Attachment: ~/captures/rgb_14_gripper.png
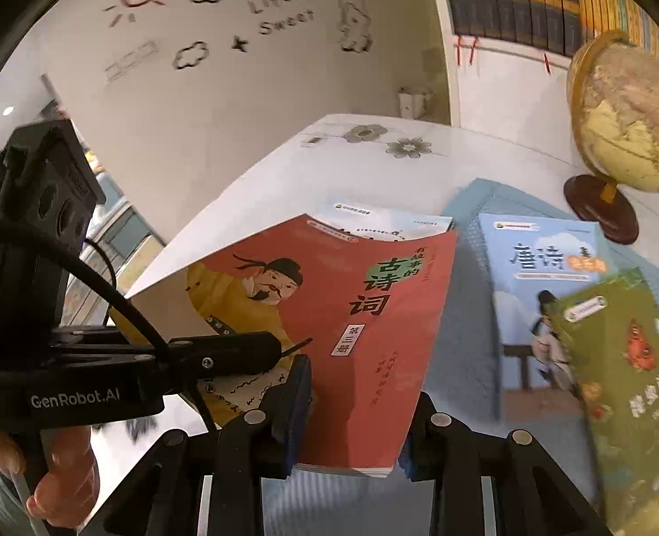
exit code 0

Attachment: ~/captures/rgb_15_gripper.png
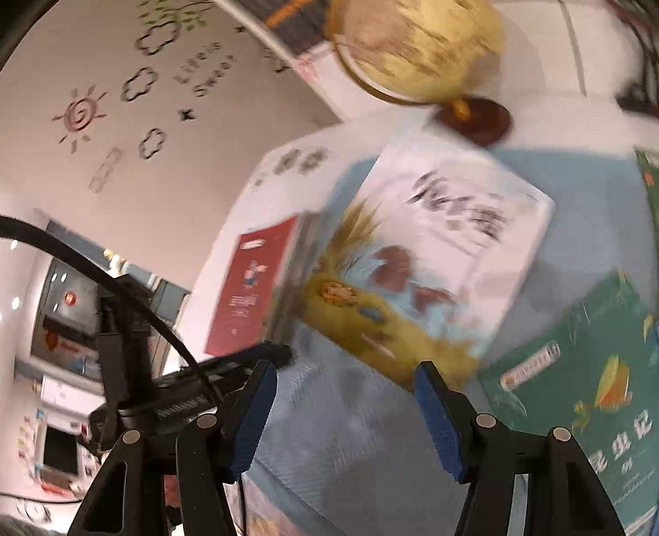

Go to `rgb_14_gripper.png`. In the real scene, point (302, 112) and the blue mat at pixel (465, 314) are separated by 154.6cm, point to point.
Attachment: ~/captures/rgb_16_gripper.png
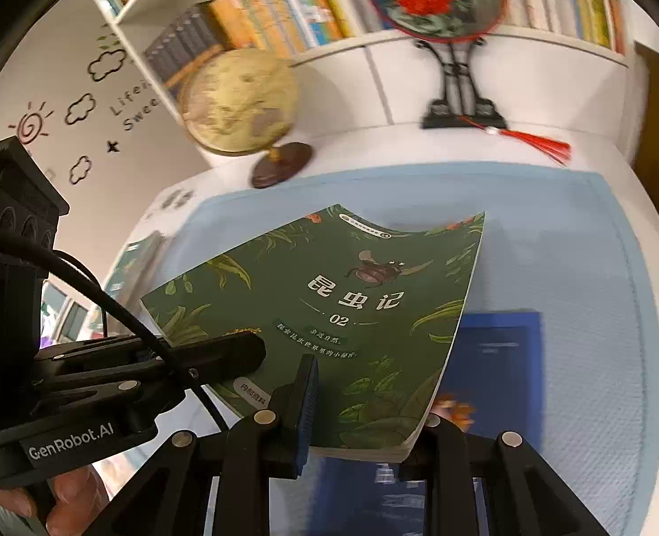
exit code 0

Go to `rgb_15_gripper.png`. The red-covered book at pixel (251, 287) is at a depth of 37.5cm.
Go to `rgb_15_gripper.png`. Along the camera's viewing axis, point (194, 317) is 57.0cm out.
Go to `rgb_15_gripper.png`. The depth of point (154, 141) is 114.0cm.
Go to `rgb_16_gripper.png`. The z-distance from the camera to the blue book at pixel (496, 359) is 17.7cm.
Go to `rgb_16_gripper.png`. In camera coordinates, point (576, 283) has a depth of 18.0cm.
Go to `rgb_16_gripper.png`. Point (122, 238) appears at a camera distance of 132.8cm.
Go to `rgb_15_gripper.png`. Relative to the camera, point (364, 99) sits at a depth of 47.1cm.
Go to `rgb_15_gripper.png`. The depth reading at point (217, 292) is 54.1cm.
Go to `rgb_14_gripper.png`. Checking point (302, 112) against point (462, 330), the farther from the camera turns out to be point (302, 112).
